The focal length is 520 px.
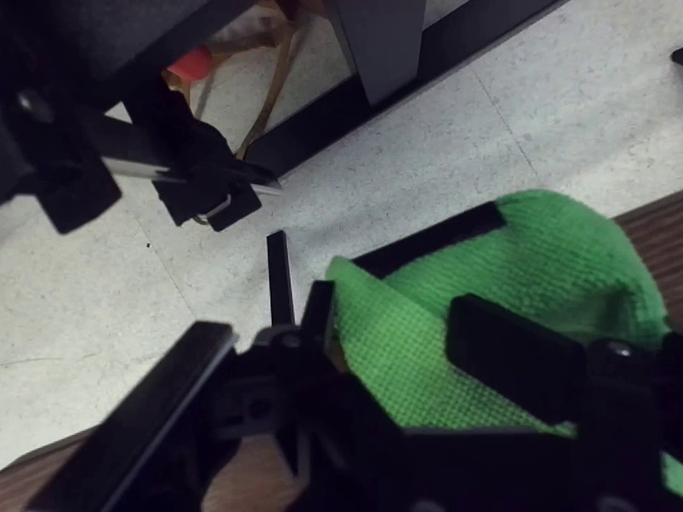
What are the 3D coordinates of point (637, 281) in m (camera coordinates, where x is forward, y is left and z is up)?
(0.130, -0.071, -0.006)

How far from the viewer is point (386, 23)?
492 mm

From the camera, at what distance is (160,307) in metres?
0.898

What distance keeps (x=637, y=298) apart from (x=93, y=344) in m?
0.965

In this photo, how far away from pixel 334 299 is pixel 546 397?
74 mm

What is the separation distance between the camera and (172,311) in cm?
89.6

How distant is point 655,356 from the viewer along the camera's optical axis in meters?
0.122

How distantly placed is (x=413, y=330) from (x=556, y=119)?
69.1cm

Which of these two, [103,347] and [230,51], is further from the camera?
[103,347]

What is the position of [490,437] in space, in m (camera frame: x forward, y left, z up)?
(0.096, -0.027, -0.033)

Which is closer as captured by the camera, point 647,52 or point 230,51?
point 647,52

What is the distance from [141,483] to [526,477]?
61mm

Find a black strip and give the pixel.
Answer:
(434,237)

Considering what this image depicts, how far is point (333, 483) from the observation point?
3.30 inches

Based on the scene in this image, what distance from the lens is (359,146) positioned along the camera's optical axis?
80.7 centimetres

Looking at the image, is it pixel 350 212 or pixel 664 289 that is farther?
pixel 350 212

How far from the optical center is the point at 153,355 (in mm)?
909

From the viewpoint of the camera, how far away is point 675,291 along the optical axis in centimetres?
15.6
